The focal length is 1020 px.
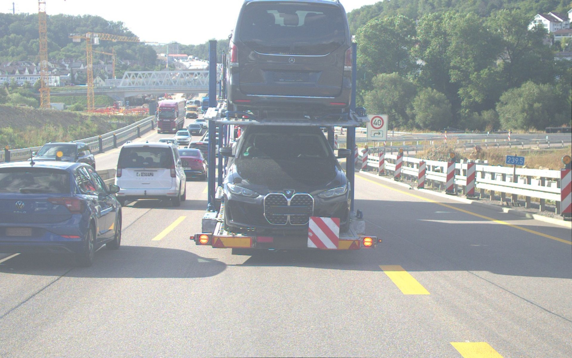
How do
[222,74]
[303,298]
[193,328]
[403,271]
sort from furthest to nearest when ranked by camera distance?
[222,74], [403,271], [303,298], [193,328]

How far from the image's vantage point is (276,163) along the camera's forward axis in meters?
14.7

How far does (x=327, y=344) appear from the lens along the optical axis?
8361mm

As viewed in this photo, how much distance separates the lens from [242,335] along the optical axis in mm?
8723

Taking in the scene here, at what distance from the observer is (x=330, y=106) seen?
47.8ft

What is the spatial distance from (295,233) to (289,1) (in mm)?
3542

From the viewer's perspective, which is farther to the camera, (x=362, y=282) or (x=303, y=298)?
(x=362, y=282)

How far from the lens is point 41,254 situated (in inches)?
511

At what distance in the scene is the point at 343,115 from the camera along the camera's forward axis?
15108 mm

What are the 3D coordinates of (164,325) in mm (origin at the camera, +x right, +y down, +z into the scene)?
(-1100, 1368, 9383)

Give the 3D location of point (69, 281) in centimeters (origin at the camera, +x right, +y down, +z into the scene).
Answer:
(-263, 129, 1254)

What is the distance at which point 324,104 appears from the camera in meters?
14.5

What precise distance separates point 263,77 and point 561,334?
22.3 feet

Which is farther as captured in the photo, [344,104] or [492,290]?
[344,104]

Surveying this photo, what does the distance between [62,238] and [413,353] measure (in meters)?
6.13

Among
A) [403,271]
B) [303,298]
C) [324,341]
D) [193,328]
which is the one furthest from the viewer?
[403,271]

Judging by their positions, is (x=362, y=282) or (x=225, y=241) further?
(x=225, y=241)

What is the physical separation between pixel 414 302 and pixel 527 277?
9.61 ft

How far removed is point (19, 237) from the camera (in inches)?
509

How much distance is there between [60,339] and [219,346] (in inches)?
54.1

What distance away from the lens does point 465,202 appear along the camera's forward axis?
107 ft

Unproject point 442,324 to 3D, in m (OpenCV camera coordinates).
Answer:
(1.45, 1.35, 9.31)

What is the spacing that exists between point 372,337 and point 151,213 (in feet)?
56.5
